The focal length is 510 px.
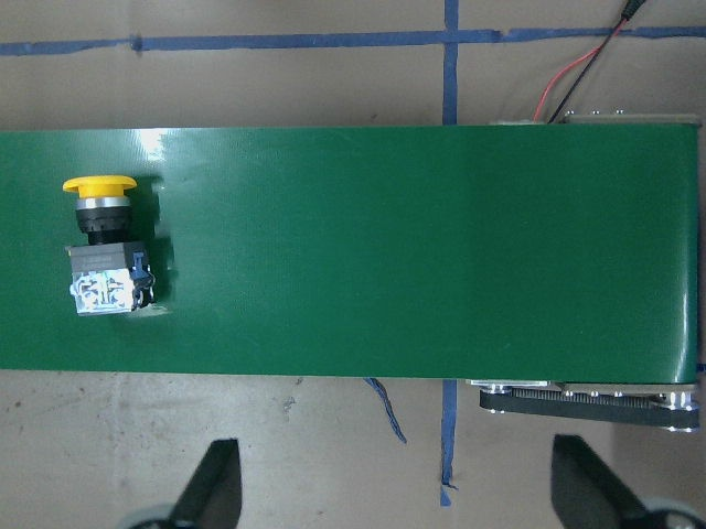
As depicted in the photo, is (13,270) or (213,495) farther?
(13,270)

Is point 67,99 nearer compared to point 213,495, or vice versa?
point 213,495

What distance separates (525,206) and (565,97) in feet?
0.387

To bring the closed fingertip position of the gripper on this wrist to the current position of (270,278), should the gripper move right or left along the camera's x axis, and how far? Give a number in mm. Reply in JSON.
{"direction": "left", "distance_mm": 65}

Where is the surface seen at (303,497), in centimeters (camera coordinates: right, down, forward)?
(-4.2, 17.8, 38.2)

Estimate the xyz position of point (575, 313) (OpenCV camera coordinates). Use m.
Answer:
(0.128, 0.031, 0.301)

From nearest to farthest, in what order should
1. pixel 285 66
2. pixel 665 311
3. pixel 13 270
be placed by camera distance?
pixel 665 311, pixel 13 270, pixel 285 66

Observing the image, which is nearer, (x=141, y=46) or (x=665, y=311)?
(x=665, y=311)

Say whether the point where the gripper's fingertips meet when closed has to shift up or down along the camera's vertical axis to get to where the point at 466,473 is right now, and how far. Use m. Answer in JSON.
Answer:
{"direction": "down", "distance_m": 0.096}

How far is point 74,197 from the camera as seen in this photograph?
0.325 metres

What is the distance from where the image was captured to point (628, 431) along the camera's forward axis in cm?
36.8

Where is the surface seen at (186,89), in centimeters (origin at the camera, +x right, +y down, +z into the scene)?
(-13.1, -13.0, 38.6)

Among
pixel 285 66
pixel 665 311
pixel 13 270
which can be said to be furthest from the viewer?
pixel 285 66

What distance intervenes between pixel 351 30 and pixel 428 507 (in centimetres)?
35.8

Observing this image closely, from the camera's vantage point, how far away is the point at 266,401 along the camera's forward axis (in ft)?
1.259

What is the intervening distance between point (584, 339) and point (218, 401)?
0.260 metres

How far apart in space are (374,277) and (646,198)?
0.167 m

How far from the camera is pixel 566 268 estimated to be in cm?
30.3

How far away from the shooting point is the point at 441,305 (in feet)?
1.006

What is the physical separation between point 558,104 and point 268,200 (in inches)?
8.69

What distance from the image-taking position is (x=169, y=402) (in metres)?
0.388

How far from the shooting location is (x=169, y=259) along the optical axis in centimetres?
32.0

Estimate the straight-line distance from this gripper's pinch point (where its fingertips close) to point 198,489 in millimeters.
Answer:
65

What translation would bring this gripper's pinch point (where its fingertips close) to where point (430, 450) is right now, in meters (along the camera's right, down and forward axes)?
(0.042, 0.080, 0.217)

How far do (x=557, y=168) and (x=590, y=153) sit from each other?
0.068 ft

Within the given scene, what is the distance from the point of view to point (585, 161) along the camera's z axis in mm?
301

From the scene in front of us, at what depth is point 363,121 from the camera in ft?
1.239
